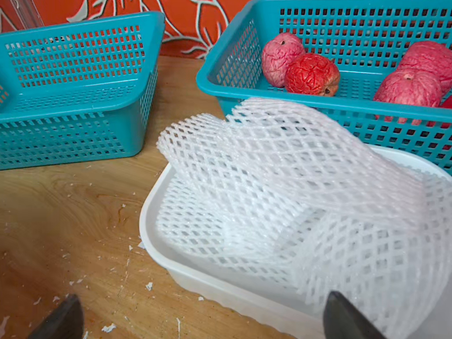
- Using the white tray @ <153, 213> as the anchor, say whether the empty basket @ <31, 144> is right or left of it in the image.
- left
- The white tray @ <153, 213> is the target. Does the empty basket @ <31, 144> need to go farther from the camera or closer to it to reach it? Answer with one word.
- closer
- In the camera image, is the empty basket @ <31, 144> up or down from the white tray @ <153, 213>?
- up
